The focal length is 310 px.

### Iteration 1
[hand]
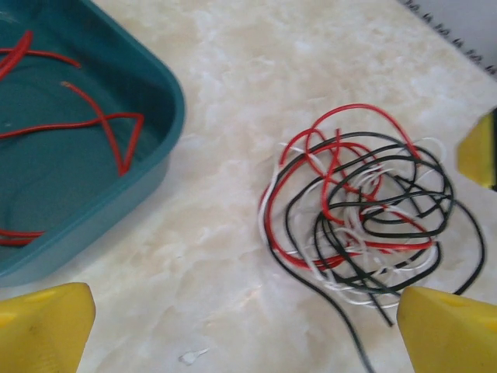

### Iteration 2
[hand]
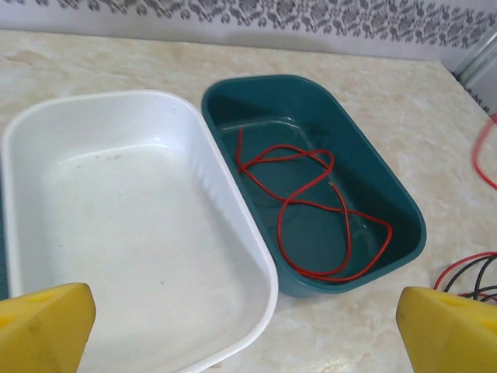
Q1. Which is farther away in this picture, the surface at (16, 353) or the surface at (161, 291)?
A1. The surface at (161, 291)

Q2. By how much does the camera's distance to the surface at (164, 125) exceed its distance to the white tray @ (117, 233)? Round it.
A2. 5 cm

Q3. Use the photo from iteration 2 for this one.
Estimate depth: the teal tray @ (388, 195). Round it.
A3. 31 cm

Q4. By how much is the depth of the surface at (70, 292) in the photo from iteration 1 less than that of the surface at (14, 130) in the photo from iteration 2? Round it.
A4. 16 cm

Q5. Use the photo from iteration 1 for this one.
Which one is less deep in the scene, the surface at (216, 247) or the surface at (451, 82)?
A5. The surface at (216, 247)

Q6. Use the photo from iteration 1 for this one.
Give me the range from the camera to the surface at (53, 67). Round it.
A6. 24 cm

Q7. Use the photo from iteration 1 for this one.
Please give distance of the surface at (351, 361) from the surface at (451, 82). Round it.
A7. 32 cm

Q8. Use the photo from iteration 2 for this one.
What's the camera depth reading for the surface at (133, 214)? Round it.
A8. 29 cm

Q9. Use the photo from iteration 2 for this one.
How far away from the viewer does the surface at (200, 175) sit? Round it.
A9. 31 cm

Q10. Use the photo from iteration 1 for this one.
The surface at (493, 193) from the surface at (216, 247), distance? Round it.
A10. 26 cm

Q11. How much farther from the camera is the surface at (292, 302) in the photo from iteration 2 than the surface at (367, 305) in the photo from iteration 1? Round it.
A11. 7 cm

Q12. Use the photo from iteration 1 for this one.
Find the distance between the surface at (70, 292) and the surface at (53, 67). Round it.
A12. 22 cm

